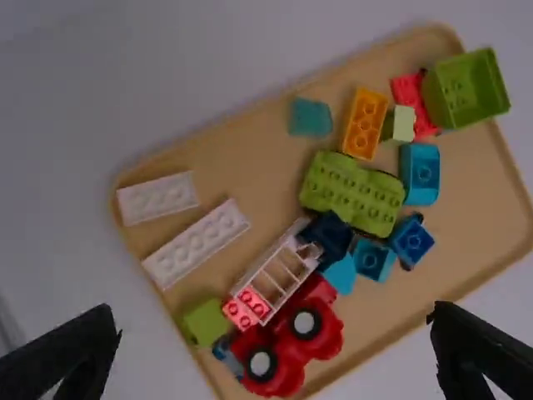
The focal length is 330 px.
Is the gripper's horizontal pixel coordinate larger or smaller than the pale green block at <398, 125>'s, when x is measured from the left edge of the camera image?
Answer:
smaller
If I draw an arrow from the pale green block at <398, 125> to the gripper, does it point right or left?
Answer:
left
